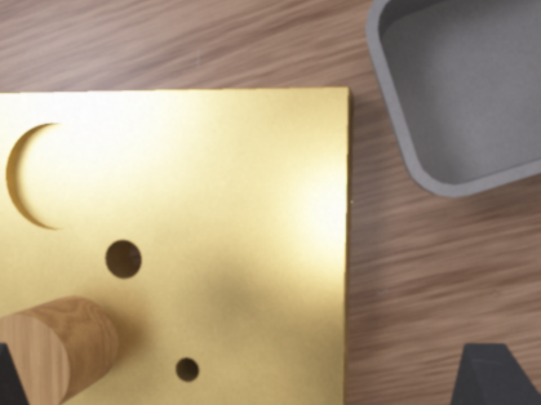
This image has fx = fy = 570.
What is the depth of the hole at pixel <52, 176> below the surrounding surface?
0.5 cm
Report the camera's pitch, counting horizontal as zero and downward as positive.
78 degrees
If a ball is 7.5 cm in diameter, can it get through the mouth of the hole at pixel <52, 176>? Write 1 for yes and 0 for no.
0
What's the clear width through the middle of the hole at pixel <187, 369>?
0.8 cm
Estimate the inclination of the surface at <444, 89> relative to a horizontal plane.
0 degrees
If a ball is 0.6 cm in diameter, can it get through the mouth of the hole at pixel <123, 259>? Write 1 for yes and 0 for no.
1
